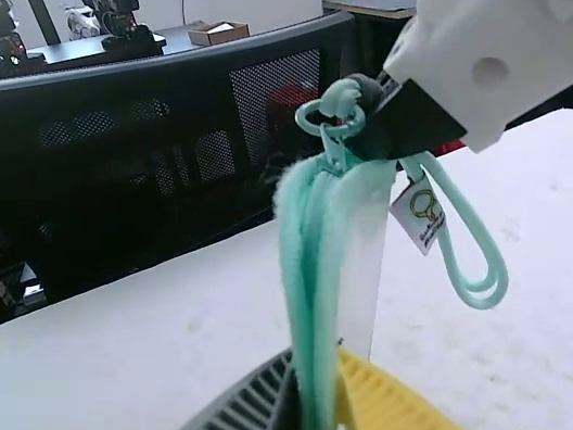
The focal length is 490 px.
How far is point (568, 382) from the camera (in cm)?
33.5
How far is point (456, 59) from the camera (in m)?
0.153
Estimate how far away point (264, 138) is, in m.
0.625
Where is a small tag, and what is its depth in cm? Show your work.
Pixel: (418, 210)
Endpoints: (405, 229), (440, 203)
Span in pixels = √((440 − 405)² + (229 − 203)²) = 44 px
Actual span ≈ 2.0 cm
Distance from the camera = focal length × actual span ÷ span in pixels = 490 × 2.0 ÷ 44 = 22.3 cm
